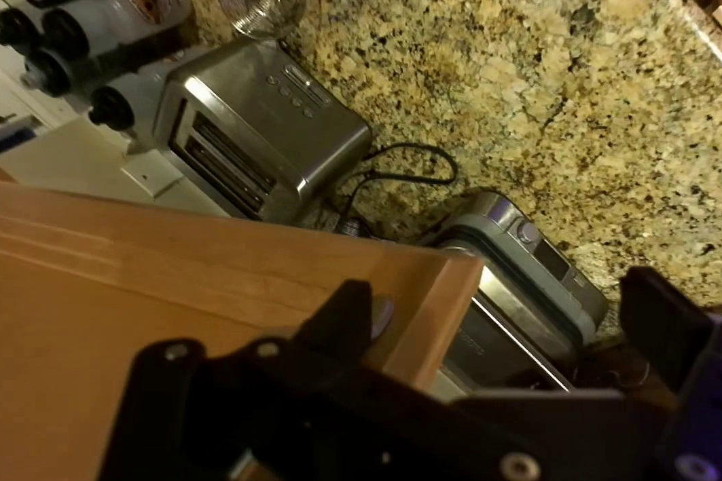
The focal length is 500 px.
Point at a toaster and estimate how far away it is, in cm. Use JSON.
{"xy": [262, 138], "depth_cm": 68.4}
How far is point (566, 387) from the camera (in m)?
0.69
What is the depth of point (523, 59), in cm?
64.7
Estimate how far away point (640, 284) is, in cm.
14.9
